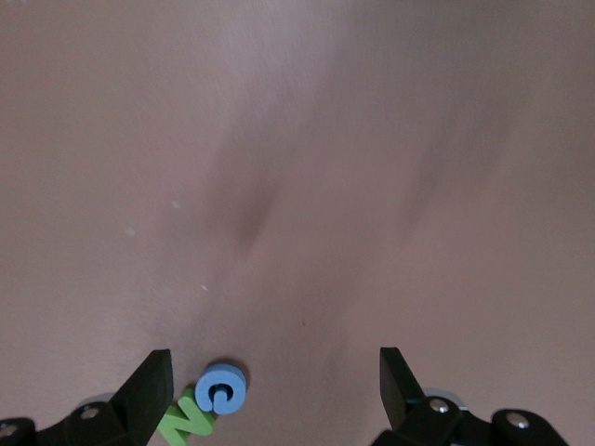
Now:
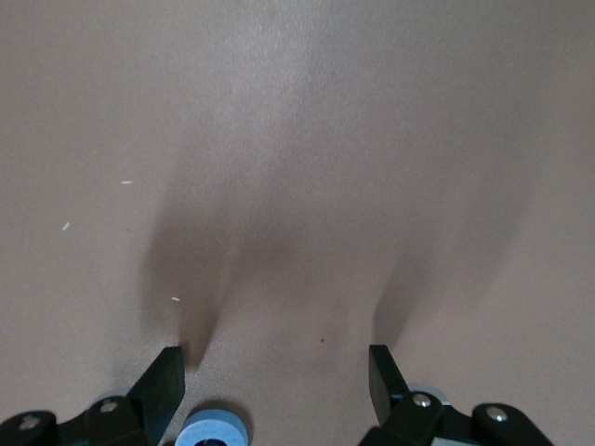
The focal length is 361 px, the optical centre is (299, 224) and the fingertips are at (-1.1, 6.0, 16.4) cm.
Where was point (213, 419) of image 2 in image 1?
[223, 371]
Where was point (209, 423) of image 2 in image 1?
[221, 373]
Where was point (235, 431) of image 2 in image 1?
[238, 379]
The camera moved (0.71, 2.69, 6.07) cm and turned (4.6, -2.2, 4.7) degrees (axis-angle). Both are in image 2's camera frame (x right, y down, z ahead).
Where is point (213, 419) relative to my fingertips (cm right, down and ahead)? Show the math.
Match in image 1: (223, 371)
Lens distortion: small
Without the rotation = (223, 371) rotated by (-4.6, 2.2, -4.7) degrees = (249, 410)
Shift in x = 249 - 213 = 36 px
Pixels from centre = 249 - 299 = -50 px
Depth = (focal length * move right - pixels from centre * move ahead) / shift = (361 * 0.71 - (-50) * 6.07) / 36 = (256.31 - (-303.5)) / 36 = 559.81 / 36 = 15.6 cm
Right of the camera = (x - centre x) * depth / focal length = (213 - 299) * 15.6 / 361 = -3.7 cm
Down from the camera = (y - centre y) * depth / focal length = (419 - 224) * 15.6 / 361 = 8.4 cm
From the fingertips = (right, down, depth) - fingertips = (-3.7, 8.4, 15.6) - (-1.1, 6.0, 16.4) = (-2.6, 2.4, -0.8) cm
Would the fingertips close on that exact spot? no
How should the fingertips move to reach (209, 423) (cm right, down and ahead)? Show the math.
Match in image 1: (221, 373)
Lens distortion: small
Without the rotation = (221, 373) rotated by (-4.6, 2.2, -4.7) degrees = (247, 413)
Shift in x = 247 - 209 = 38 px
Pixels from centre = 247 - 299 = -52 px
Depth = (focal length * move right - pixels from centre * move ahead) / shift = (361 * 0.71 - (-52) * 6.07) / 38 = (256.31 - (-315.64)) / 38 = 571.95 / 38 = 15.1 cm
Right of the camera = (x - centre x) * depth / focal length = (209 - 299) * 15.1 / 361 = -3.8 cm
Down from the camera = (y - centre y) * depth / focal length = (423 - 224) * 15.1 / 361 = 8.3 cm
From the fingertips = (right, down, depth) - fingertips = (-3.8, 8.3, 15.1) - (-1.1, 6.0, 16.4) = (-2.7, 2.3, -1.3) cm
Would the fingertips close on that exact spot? no
